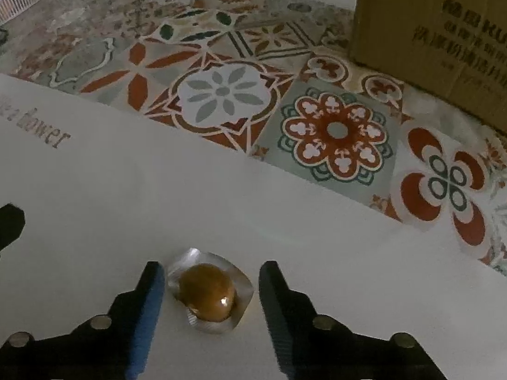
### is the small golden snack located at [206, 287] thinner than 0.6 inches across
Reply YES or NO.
NO

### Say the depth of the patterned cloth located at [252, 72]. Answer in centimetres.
21.9 centimetres

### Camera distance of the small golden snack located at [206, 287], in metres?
0.121 metres

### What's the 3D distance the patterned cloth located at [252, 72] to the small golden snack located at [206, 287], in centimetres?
17.5 centimetres

